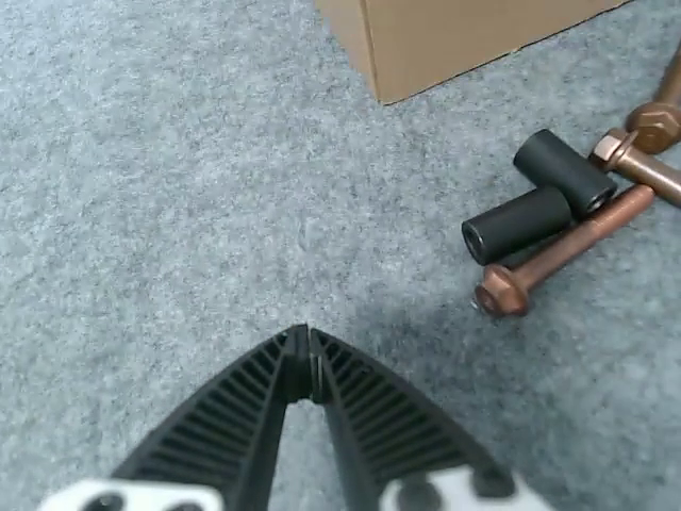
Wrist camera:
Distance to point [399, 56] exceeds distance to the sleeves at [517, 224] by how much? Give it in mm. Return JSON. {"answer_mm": 35}
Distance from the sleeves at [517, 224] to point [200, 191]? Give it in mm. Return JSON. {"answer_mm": 138}
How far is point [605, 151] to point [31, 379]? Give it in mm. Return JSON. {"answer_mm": 240}
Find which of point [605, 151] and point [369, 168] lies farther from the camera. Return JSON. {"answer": "point [369, 168]"}
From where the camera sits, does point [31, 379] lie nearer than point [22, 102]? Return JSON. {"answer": true}
